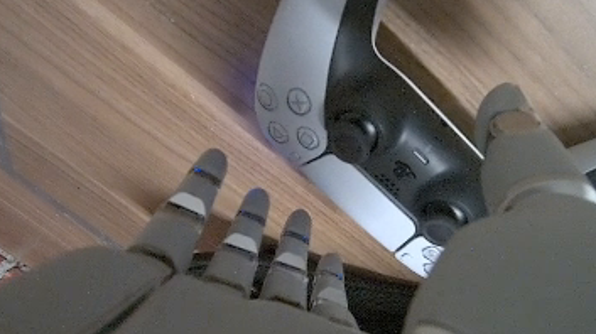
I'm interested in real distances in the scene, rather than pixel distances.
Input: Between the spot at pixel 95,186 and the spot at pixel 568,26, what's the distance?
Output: Roughly 38 cm
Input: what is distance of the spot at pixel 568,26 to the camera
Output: Roughly 14 cm
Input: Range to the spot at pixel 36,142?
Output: Roughly 37 cm
